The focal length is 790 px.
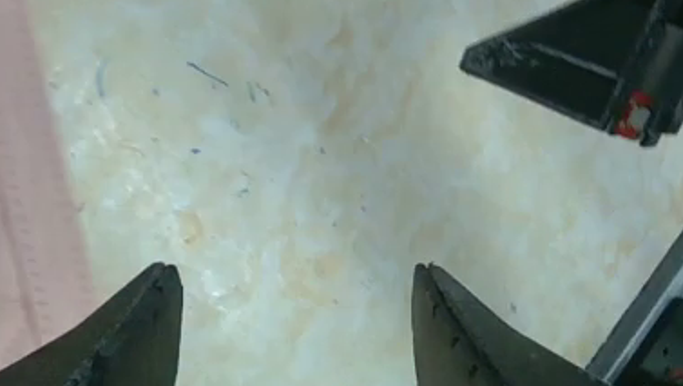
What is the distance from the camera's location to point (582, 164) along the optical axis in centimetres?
55.9

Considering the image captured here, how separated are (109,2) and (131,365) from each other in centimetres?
29.0

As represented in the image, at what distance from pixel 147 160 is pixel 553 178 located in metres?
0.29

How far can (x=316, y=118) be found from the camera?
1.397 feet

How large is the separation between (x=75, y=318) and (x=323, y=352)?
0.21 metres

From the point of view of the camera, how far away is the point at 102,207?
35.8 centimetres

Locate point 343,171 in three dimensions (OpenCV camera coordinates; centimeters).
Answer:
(0.0, -1.2, 43.8)

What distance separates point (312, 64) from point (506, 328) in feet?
1.07

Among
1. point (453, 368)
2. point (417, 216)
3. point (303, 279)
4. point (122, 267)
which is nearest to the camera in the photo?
point (453, 368)

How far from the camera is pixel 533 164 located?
53.0 centimetres

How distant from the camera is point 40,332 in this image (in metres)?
0.24

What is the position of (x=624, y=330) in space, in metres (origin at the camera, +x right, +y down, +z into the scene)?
(0.206, 0.101, 0.588)

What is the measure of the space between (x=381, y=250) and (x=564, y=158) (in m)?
0.17

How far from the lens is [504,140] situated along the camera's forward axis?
512 mm

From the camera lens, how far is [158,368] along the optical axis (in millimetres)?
119

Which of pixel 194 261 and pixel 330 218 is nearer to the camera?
pixel 194 261

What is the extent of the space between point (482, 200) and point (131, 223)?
0.765 feet

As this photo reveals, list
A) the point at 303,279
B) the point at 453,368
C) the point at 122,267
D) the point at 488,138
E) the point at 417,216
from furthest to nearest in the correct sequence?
the point at 488,138, the point at 417,216, the point at 303,279, the point at 122,267, the point at 453,368

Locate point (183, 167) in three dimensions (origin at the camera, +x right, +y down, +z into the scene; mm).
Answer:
(-78, -12, 381)

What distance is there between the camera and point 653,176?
609 millimetres

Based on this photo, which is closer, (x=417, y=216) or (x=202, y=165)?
(x=202, y=165)

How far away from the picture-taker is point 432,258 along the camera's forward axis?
1.572 ft

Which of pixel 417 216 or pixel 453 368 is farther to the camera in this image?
pixel 417 216
